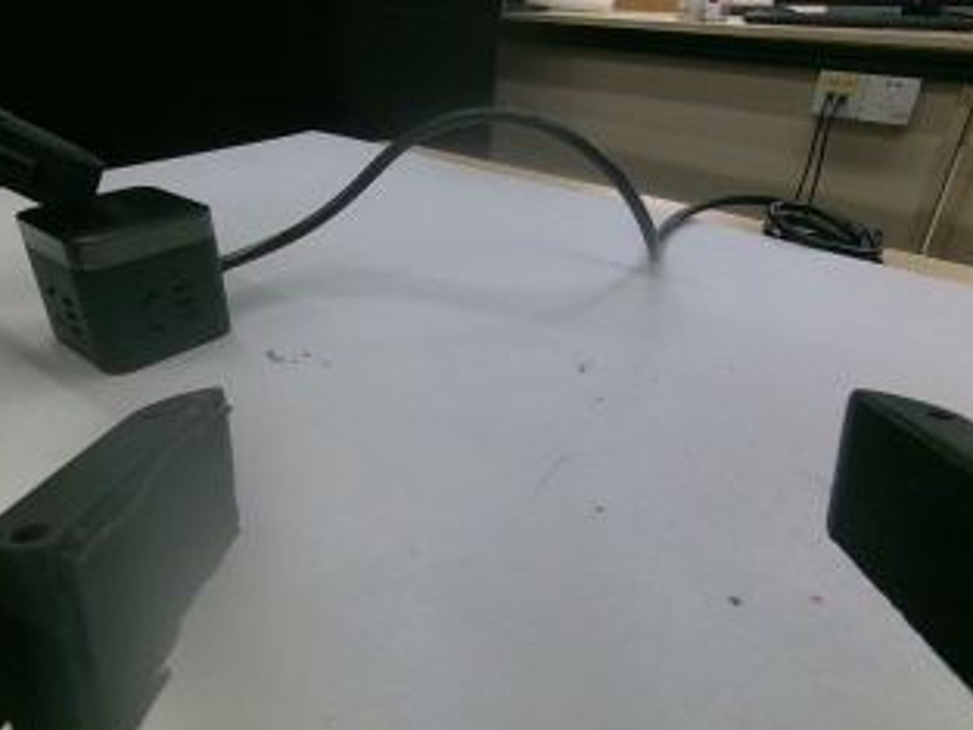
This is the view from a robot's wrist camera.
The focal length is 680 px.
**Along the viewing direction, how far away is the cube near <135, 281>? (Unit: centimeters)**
26cm.

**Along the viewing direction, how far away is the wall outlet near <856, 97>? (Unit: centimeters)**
122cm.

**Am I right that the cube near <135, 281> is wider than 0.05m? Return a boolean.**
True

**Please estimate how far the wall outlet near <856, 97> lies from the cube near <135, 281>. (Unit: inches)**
53in.

